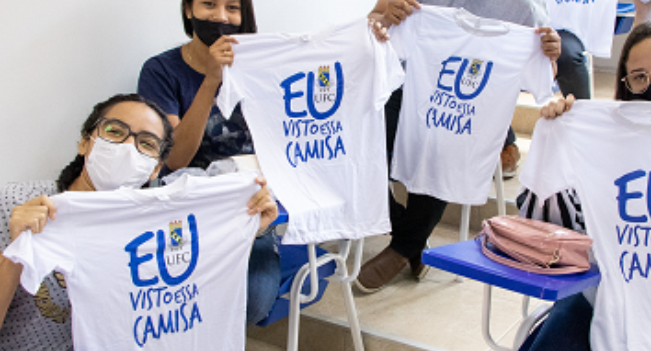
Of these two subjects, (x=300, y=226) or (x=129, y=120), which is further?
(x=300, y=226)

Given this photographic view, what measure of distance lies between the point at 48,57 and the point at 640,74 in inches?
72.6

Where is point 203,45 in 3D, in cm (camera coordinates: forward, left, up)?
(283, 42, 45)

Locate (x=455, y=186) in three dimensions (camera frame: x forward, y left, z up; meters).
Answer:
(3.02, -0.48, -0.04)

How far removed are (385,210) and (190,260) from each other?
3.17ft

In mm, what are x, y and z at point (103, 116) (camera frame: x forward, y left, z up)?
(2065, 545, 147)

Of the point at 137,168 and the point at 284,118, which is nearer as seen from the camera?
the point at 137,168

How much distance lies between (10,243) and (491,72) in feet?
5.71

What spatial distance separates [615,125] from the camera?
2.04 metres

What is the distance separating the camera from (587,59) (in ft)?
12.5

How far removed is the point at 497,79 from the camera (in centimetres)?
292

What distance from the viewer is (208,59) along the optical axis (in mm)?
2556

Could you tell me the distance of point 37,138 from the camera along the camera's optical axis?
2.74m

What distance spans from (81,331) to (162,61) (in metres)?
1.19

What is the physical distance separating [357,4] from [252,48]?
1683 mm

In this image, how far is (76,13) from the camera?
2778 millimetres

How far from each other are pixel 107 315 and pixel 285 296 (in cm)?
84

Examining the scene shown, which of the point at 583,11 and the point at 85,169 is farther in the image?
the point at 583,11

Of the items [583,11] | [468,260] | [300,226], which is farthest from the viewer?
[583,11]

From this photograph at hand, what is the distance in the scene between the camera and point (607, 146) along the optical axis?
2.04 m

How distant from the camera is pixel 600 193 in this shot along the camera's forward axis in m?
2.03

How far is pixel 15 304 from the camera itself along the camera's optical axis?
1.98m

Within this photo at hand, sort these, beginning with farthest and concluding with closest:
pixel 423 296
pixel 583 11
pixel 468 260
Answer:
pixel 583 11, pixel 423 296, pixel 468 260
